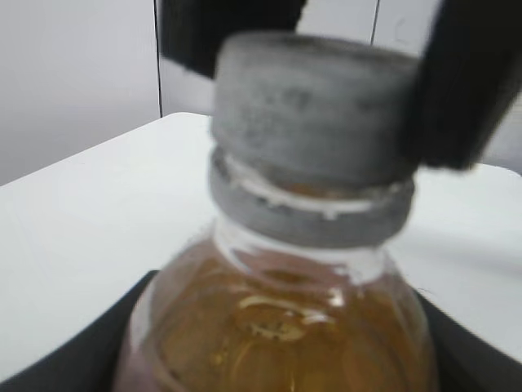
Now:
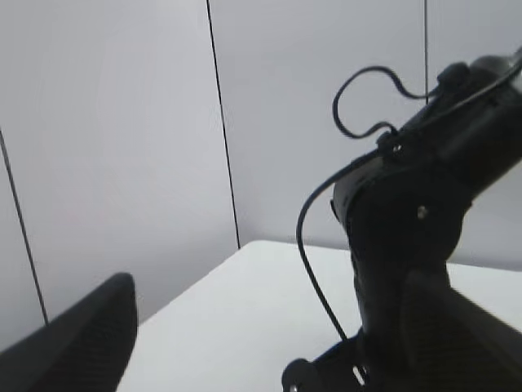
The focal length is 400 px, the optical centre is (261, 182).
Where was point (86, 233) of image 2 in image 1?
out of view
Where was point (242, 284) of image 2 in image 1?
[159, 151]
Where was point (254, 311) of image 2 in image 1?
[169, 175]
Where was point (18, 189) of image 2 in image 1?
out of view
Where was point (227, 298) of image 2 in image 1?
[140, 162]
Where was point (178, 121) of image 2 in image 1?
out of view
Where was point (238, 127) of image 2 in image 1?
out of view
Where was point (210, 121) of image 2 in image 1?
out of view
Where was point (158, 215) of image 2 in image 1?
[61, 66]
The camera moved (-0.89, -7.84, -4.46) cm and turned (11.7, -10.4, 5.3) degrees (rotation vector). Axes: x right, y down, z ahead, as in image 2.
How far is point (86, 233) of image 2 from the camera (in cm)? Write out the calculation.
Match in image 1: out of view, so can't triangulate
Depth ≈ 62.0 cm
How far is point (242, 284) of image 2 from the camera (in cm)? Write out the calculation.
Match in image 1: (159, 151)
Lens distortion: small
With the camera's turn undone = (159, 151) rotated by (-11.7, 10.4, -5.3) degrees = (235, 239)
Parallax in y = 239 − 284 = -45 px
Pixels from centre = 239 − 182 = 57 px
Depth = (focal length × move down − pixels from centre × move ahead) ÷ parallax = (400 × (-7.84) − 57 × (-4.46)) ÷ (-45) = (-3136 − (-254.22)) ÷ (-45) = -2881.78 ÷ (-45) = 64.0 cm
